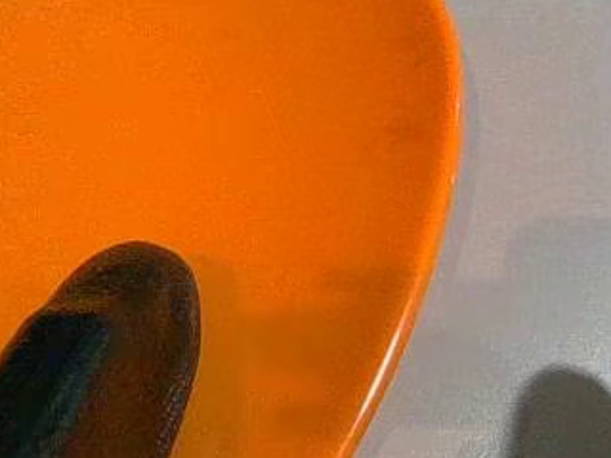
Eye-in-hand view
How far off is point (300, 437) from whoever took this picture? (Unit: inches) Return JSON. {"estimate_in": 3.8}
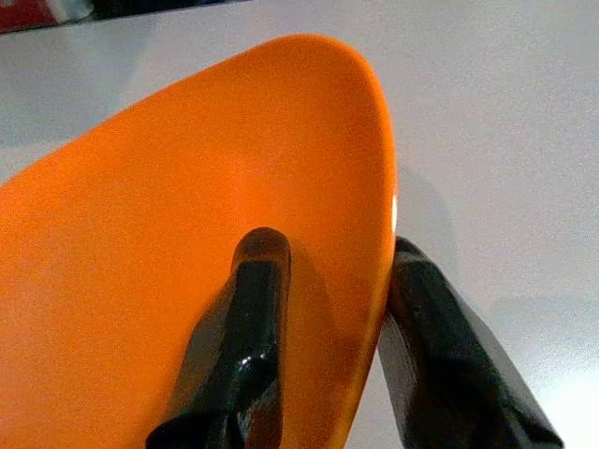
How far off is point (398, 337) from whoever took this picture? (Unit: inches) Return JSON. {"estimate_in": 2.8}
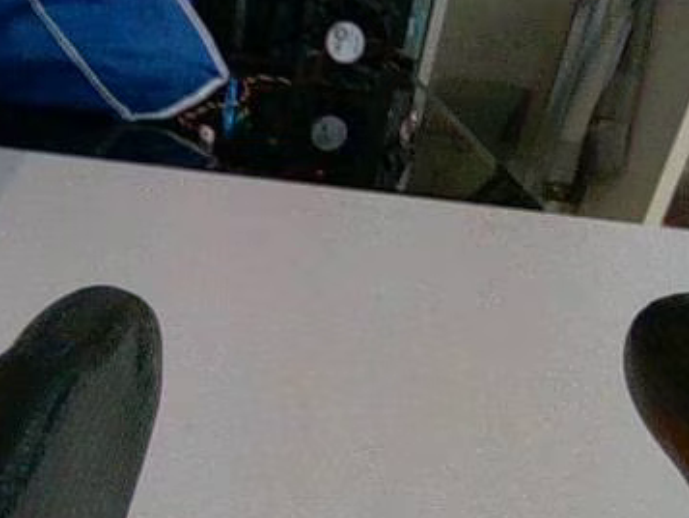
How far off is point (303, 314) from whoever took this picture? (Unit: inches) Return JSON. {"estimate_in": 17.1}
